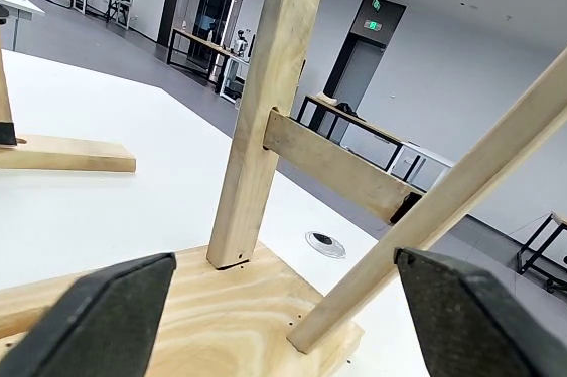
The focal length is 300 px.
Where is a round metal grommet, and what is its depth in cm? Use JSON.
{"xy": [324, 244], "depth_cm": 39.3}
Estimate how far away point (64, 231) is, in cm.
23.5
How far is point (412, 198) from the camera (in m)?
0.16
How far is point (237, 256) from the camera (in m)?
0.23
